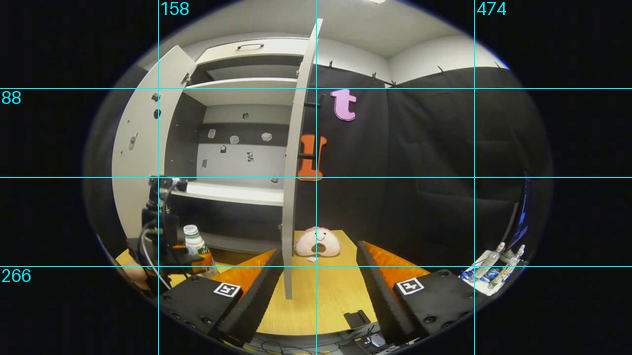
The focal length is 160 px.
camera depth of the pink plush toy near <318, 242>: 0.709 meters
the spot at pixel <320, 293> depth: 0.463 meters
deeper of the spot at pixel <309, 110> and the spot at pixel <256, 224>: the spot at pixel <309, 110>
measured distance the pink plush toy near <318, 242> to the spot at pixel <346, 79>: 1.273 meters
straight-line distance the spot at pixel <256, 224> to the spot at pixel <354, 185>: 0.701 meters
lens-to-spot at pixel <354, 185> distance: 1.080 meters
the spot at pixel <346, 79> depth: 0.951 meters
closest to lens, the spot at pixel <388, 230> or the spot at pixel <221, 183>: the spot at pixel <221, 183>
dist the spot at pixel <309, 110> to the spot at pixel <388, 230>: 1.174 meters
